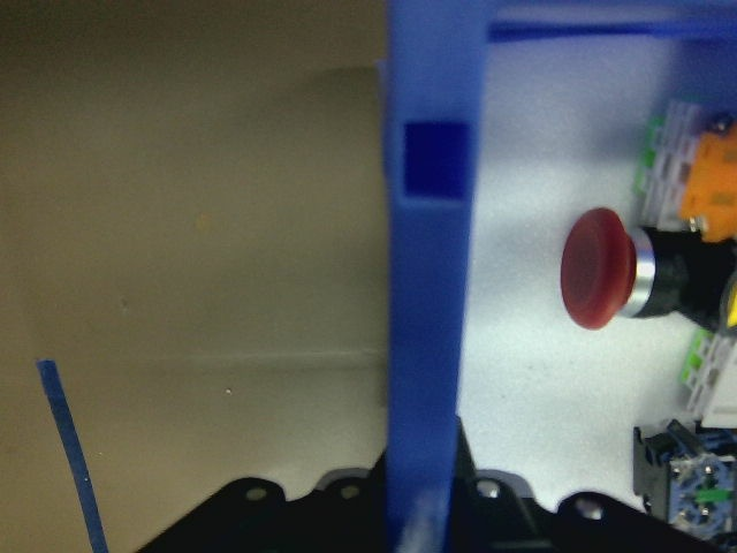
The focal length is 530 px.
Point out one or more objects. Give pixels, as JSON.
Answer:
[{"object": "red mushroom button", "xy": [599, 266]}]

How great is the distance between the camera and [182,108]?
233 mm

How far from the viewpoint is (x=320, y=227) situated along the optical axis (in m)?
0.26

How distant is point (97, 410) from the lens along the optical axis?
0.29 m

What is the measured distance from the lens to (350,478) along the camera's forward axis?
118 mm

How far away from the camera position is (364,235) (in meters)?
0.26

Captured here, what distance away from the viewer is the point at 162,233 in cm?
25.6

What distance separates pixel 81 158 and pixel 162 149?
0.04 m

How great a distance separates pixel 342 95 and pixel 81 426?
0.746 ft

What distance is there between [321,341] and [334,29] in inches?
5.82

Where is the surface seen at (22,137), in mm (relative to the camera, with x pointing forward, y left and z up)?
(238, 157, 62)

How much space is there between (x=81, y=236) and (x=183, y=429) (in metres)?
0.12

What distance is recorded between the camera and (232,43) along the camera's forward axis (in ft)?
0.73

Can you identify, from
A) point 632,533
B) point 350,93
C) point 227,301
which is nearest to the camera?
point 632,533

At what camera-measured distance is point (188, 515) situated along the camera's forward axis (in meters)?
0.10

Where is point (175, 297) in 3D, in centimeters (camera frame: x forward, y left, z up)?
(26.8, 9.9, -1.0)

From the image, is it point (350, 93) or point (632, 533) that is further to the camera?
point (350, 93)

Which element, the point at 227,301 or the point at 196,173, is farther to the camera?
the point at 227,301
